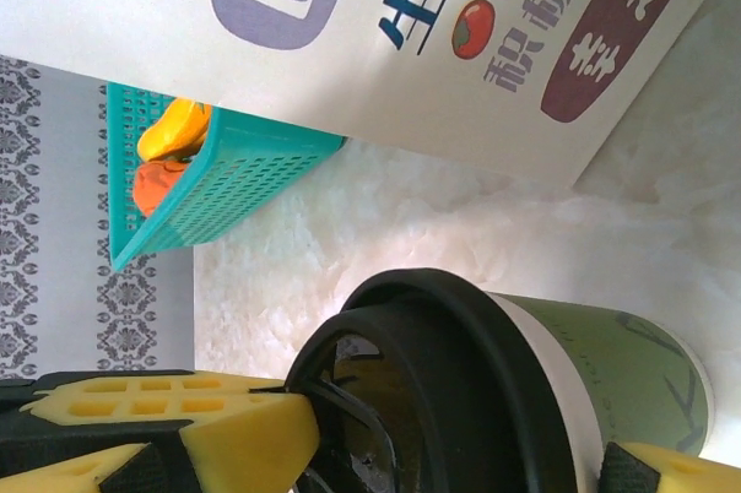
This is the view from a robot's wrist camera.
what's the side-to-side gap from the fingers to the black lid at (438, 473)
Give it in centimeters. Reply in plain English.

Approximately 1.0 cm to the right.

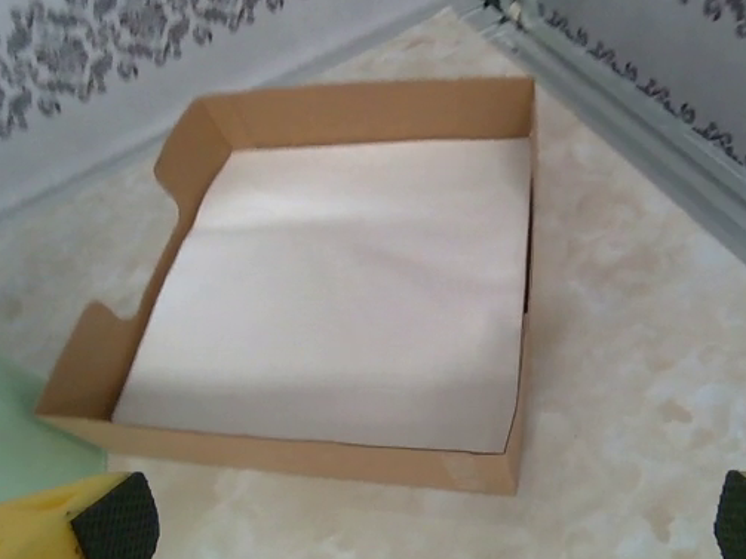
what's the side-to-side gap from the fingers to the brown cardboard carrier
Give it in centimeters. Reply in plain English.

Approximately 2.2 cm to the right.

